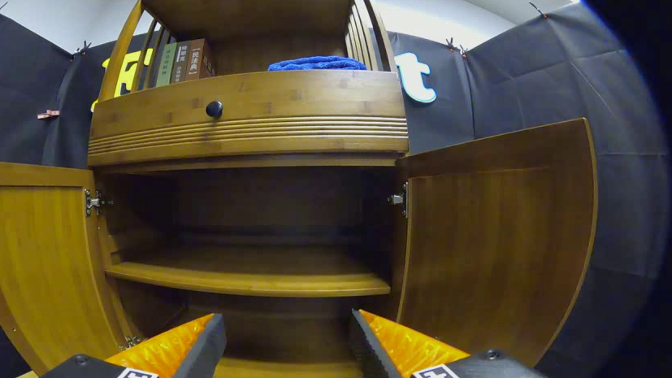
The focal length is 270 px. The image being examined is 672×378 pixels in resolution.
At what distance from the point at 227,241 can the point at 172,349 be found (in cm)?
66.8

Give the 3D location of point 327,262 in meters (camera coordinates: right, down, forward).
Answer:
(-0.015, 0.174, 0.527)

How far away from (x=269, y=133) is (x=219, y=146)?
2.92 inches

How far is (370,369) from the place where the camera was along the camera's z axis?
94 millimetres

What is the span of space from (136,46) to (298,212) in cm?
102.6

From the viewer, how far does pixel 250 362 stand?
45.9 cm

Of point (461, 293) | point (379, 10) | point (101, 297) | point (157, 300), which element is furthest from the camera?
point (157, 300)

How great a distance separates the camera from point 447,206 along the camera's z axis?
265 millimetres

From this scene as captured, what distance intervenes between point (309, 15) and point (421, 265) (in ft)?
2.590

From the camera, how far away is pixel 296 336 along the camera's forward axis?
0.604 meters

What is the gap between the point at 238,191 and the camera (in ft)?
2.339

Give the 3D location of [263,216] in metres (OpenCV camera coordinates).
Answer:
(-0.208, 0.091, 0.724)

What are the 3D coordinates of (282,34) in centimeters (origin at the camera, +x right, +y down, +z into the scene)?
(-14.9, -59.5, 72.0)

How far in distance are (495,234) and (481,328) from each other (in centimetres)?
9.9

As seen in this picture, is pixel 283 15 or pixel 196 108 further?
pixel 283 15

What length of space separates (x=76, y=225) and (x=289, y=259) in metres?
0.438

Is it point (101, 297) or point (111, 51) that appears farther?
point (111, 51)

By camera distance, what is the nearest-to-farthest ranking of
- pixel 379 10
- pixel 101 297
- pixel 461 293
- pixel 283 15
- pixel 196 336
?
pixel 196 336
pixel 461 293
pixel 101 297
pixel 379 10
pixel 283 15

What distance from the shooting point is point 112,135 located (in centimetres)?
30.8

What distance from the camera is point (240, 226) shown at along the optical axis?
0.710 metres

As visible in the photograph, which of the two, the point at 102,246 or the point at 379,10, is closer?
the point at 102,246

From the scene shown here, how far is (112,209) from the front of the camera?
366mm

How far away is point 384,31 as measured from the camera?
1.297 feet
